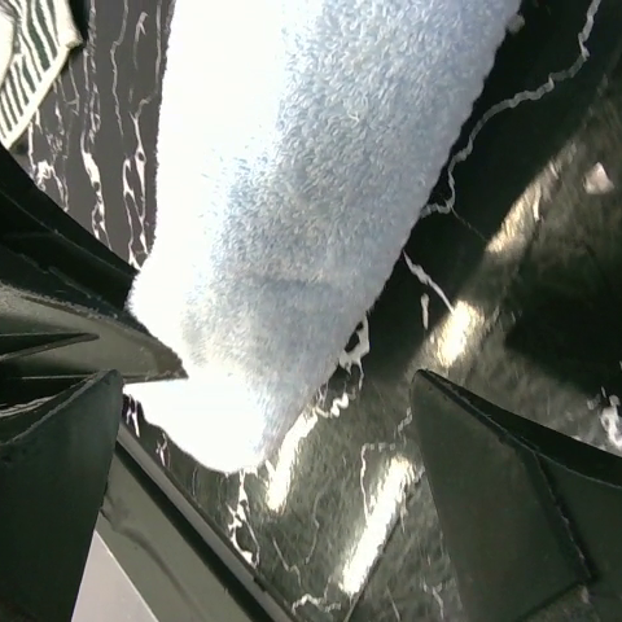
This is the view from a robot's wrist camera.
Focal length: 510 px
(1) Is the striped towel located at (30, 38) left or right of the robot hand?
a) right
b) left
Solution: b)
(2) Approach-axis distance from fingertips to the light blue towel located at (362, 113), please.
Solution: 1.9 centimeters.
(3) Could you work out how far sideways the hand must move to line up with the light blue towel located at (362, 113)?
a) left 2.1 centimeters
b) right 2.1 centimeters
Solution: b)
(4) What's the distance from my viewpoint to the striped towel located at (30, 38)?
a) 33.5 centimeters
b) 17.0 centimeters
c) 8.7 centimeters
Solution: a)
